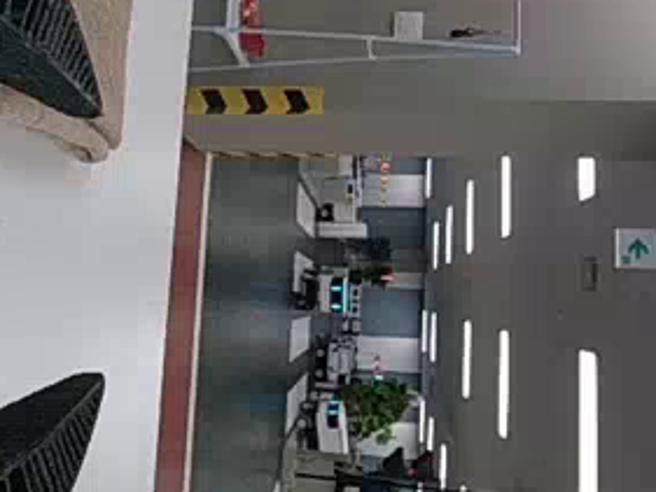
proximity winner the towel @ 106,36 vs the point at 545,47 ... the towel @ 106,36
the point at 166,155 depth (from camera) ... 0.59m
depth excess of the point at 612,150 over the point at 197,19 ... 0.37m
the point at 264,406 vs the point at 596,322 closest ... the point at 596,322
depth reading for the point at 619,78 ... 2.09m
